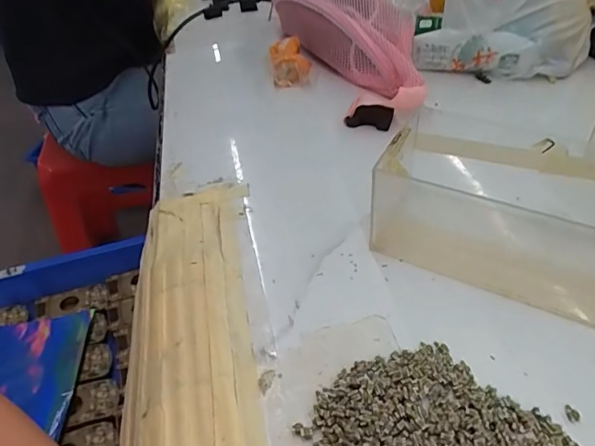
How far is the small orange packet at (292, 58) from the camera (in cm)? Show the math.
Edges: (290, 36), (290, 87)
True size: about 5.9 cm
Apparent size = 87 - 36 = 51 px
Focal length: about 460 px
Distance = focal length * true size / apparent size = 460 * 5.9 / 51 = 53.2 cm
